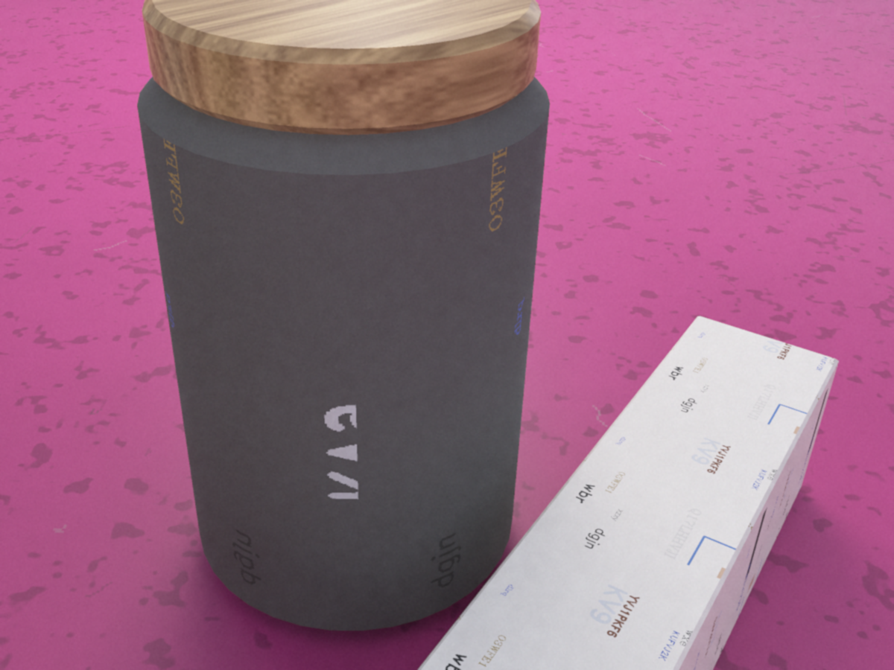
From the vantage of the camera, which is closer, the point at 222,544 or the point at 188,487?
the point at 222,544

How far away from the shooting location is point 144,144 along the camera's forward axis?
0.192m

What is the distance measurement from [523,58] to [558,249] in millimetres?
226

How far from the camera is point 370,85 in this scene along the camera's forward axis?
0.164m

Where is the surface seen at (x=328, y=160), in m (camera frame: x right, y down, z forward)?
(-0.020, -0.030, 0.169)

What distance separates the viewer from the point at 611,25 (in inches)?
26.93

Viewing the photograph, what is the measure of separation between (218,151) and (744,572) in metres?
0.147

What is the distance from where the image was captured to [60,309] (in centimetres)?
35.6

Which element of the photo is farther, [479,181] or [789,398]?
[789,398]

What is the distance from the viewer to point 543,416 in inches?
12.27

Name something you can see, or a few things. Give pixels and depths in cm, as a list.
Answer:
- jar (348, 288): 18.0 cm

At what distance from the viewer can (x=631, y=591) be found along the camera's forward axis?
0.628 ft

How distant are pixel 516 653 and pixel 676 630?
3.1 cm

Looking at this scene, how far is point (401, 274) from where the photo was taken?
0.594ft

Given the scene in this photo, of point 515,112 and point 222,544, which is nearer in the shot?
point 515,112

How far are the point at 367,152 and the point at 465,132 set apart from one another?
1.9 centimetres

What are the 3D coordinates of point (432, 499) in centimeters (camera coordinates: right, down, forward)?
(-0.3, 3.6, 21.5)

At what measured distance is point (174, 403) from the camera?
0.312 metres
